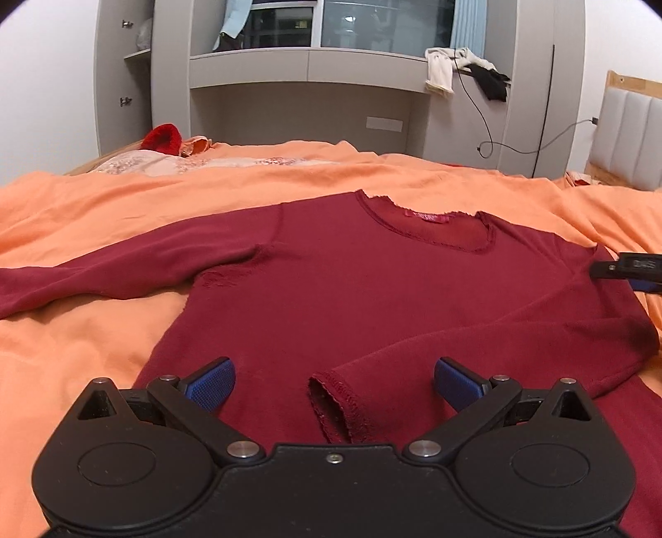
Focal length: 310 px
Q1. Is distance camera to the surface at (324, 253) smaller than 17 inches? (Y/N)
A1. Y

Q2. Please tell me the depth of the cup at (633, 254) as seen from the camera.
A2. no cup in view

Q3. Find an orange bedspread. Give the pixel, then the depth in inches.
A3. (83, 215), 13.5 inches

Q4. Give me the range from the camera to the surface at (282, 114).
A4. 76.3 inches

